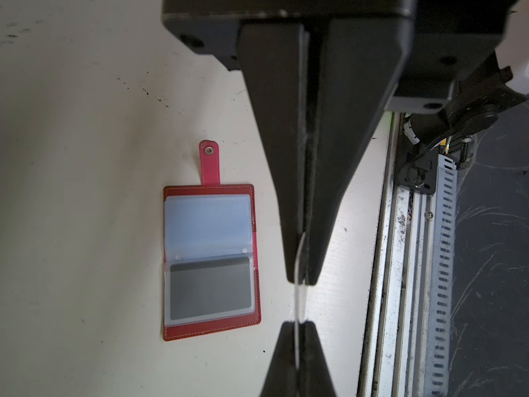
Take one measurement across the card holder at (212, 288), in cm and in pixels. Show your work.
Actual span ≈ 19.9 cm
Edges: (201, 142), (212, 331)
Span in pixels = √((212 - 201)² + (331 - 142)²) = 189 px
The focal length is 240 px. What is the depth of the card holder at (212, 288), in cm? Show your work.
Distance from the camera = focal length · actual span / span in pixels = 240 · 19.9 / 189 = 25.3 cm
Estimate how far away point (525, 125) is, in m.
0.456
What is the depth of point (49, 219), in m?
0.244
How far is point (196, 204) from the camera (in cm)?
28.2
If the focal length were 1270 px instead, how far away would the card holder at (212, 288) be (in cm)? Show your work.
Distance from the camera = focal length · actual span / span in pixels = 1270 · 19.9 / 189 = 133.7 cm
